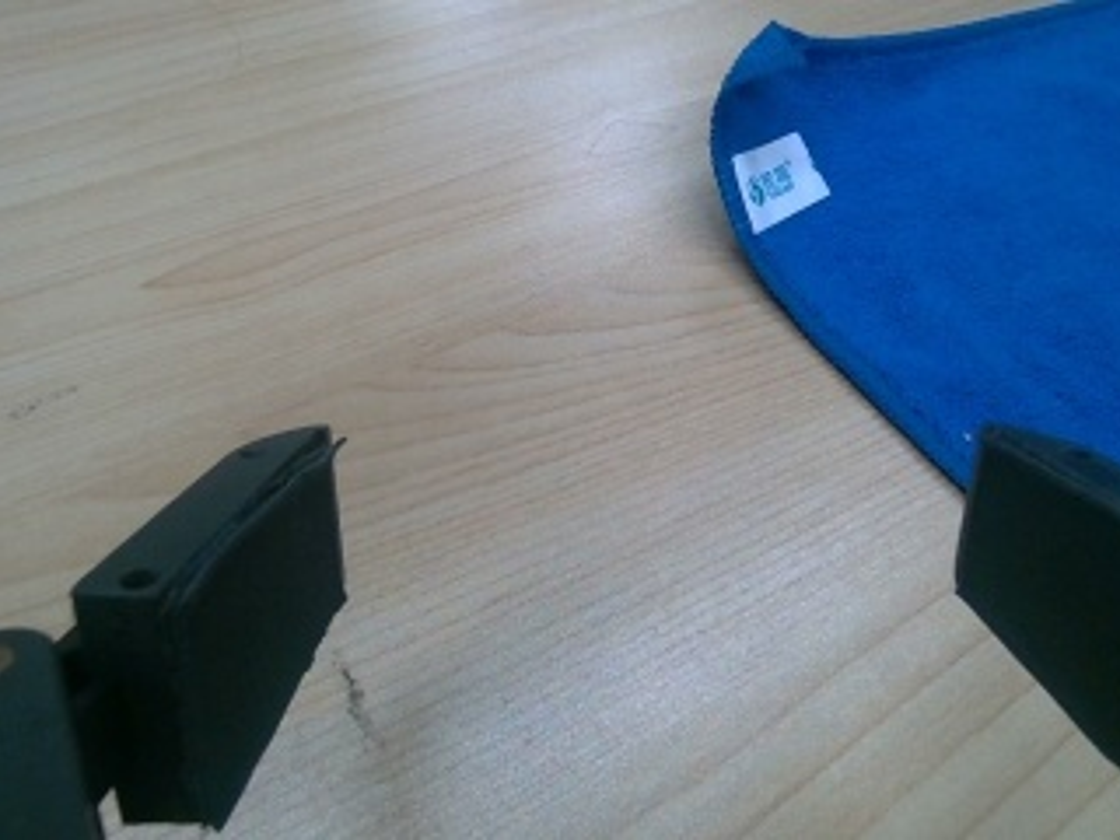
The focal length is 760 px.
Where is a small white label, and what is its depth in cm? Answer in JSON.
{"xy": [782, 183], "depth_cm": 20.7}
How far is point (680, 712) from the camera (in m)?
0.134
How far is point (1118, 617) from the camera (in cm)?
7.3
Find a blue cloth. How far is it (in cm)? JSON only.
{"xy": [1037, 271], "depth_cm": 20.2}
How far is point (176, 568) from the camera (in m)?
0.065
